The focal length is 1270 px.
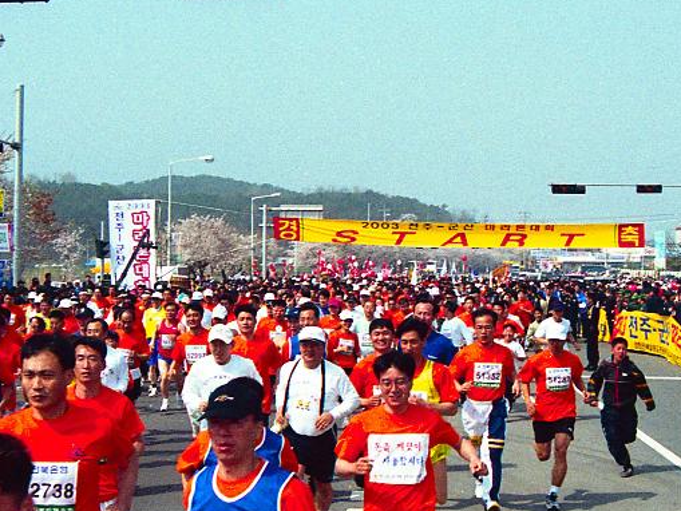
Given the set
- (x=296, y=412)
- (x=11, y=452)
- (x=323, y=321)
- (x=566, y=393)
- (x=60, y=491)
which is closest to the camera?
(x=11, y=452)

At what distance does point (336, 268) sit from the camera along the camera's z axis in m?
63.3

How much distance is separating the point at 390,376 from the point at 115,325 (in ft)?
36.2

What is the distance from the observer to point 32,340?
6.24 metres

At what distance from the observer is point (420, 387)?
32.7 ft

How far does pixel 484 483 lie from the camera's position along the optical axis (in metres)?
11.3

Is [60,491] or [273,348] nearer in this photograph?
[60,491]

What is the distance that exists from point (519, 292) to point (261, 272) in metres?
48.5

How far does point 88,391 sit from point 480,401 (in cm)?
510

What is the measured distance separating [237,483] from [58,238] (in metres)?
72.9

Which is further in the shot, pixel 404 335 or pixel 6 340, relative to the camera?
pixel 6 340

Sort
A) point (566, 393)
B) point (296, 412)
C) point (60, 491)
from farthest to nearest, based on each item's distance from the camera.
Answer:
1. point (566, 393)
2. point (296, 412)
3. point (60, 491)

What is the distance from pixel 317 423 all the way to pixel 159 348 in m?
9.27

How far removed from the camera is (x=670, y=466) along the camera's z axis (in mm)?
14354

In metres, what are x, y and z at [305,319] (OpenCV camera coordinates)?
(-0.35, 0.64, 12.86)

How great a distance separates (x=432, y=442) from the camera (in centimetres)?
697

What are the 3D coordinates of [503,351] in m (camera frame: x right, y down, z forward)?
(1.50, 0.88, 11.55)

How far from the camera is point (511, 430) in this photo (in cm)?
1812

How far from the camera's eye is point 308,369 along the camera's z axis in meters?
9.45

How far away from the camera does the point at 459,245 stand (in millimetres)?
67258

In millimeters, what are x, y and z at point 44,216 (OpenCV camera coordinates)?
(-15663, -2073, 68391)

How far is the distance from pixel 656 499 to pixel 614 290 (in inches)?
1643

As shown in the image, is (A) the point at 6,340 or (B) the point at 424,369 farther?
(A) the point at 6,340
